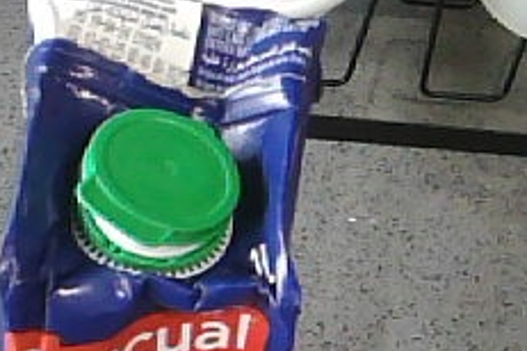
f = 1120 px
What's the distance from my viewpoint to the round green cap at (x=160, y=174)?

0.211 m

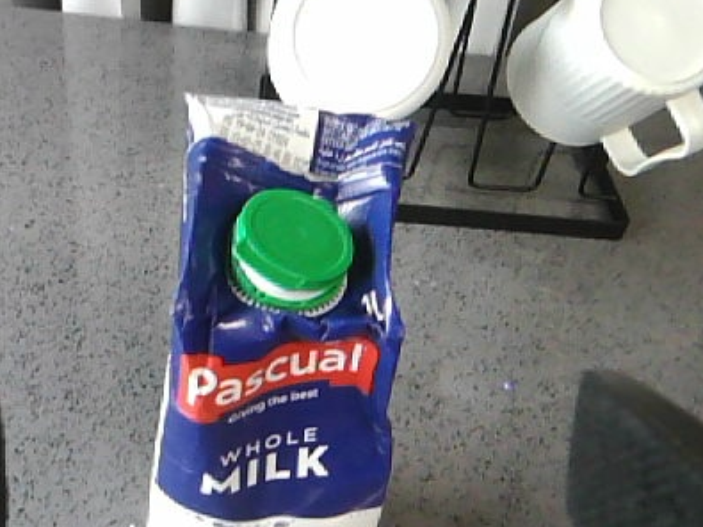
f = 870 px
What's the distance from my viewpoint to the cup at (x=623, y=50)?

0.420 m

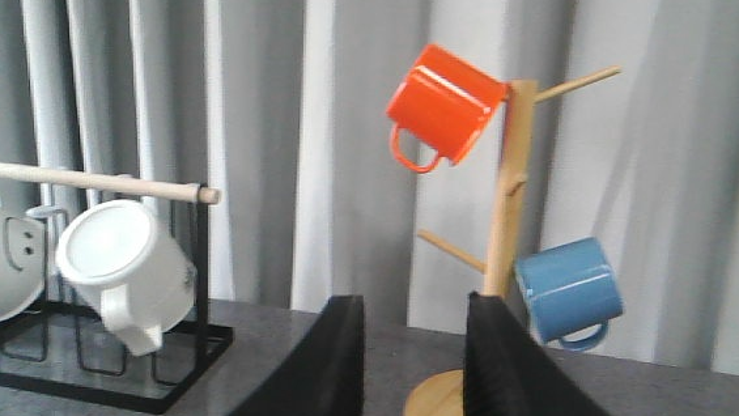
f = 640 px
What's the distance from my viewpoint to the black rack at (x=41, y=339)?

0.599 m

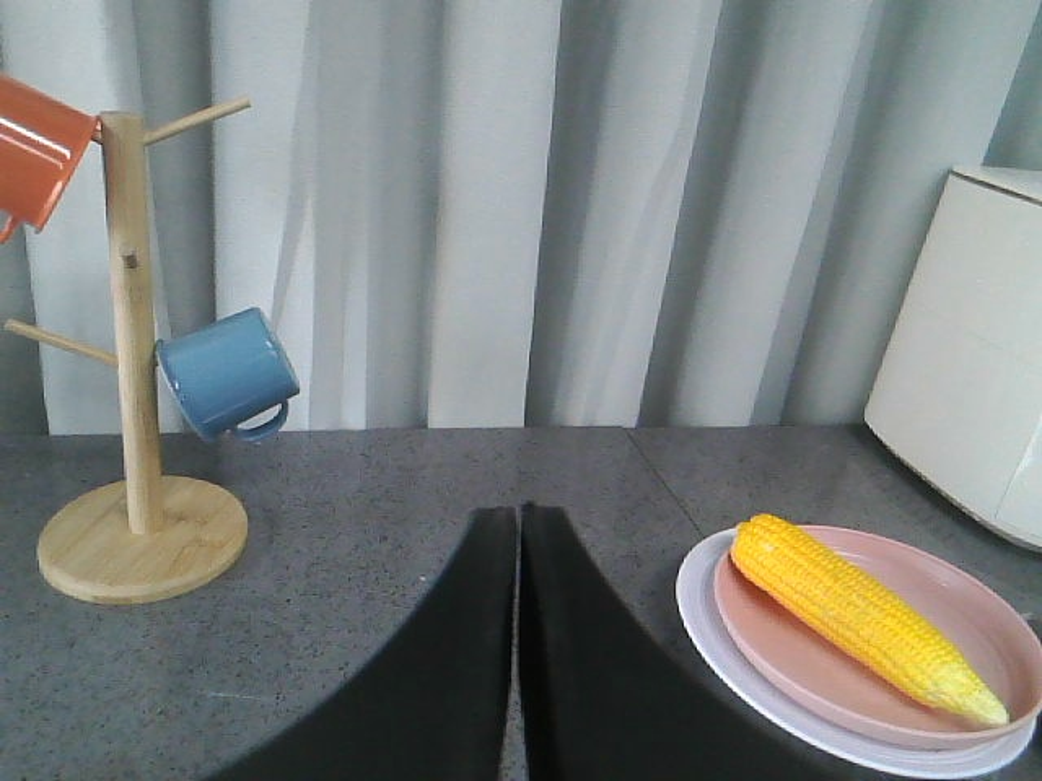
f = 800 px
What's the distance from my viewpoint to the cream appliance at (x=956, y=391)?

0.750 m

